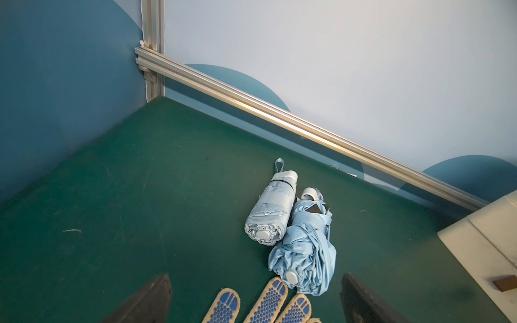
[INFO] end effector tip to the light blue umbrella @ x=302, y=258 distance: 16.3 centimetres
